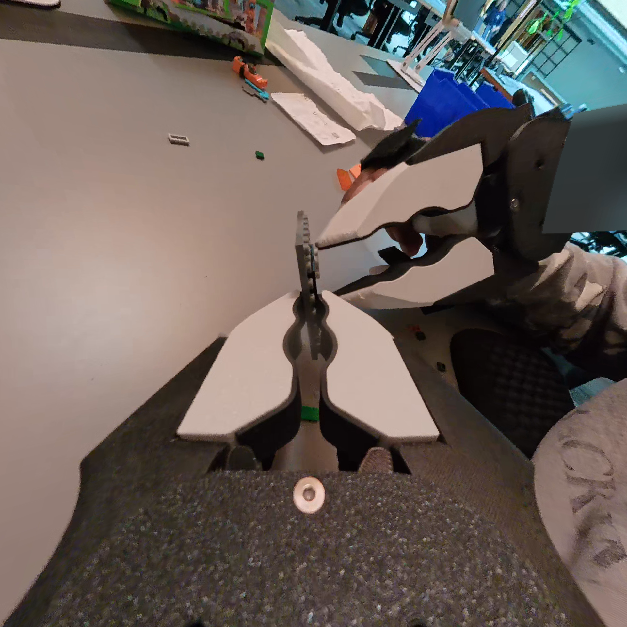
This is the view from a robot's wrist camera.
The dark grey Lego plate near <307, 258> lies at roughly 10.9 centimeters from the camera.
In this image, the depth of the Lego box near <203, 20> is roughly 32.2 centimeters.
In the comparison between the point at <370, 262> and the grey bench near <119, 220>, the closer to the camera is the grey bench near <119, 220>.
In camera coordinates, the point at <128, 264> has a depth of 16.4 centimeters.
